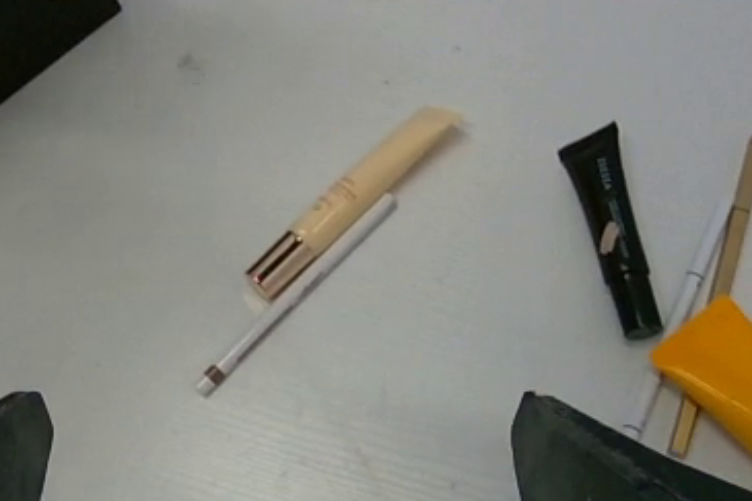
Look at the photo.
Which way, left or right, would the beige tube seen at (408, 145) travel in the picture if someone kicked it straight away from the black tube seen at (592, 157)? Answer: Left.
For a person facing the camera, which one is on their left, the beige tube seen at (408, 145) or the black tube seen at (592, 157)? Answer: The black tube.
Discarding the one that sits lower in the picture, which of the beige tube seen at (408, 145) or the black cap seen at (633, 289) is kept? Answer: The beige tube.
Reading the picture upward from its lower edge, which comes last, the black cap seen at (633, 289) or the black tube seen at (592, 157)? Answer: The black tube.
